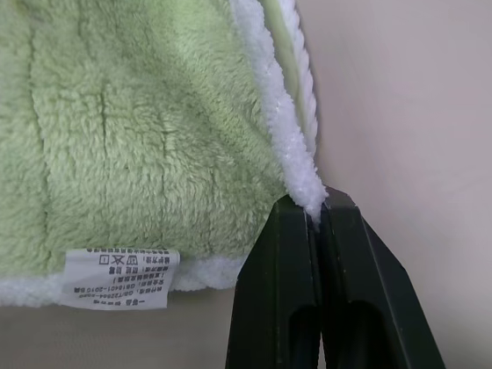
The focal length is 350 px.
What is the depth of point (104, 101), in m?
0.083
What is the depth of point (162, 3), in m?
0.102
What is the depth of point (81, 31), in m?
0.086
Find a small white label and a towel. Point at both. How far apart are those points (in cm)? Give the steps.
Small white label: at (116, 278), depth ≈ 8.0 cm
Towel: at (155, 132), depth ≈ 8.8 cm
Gap in the image plane ≈ 3.6 cm
Depth gap = 8.8 - 8.0 = 0.8 cm
Distance = sqrt(gap in the image plane^2 + depth gap^2) = sqrt(3.6^2 + 0.8^2) = 3.7 cm
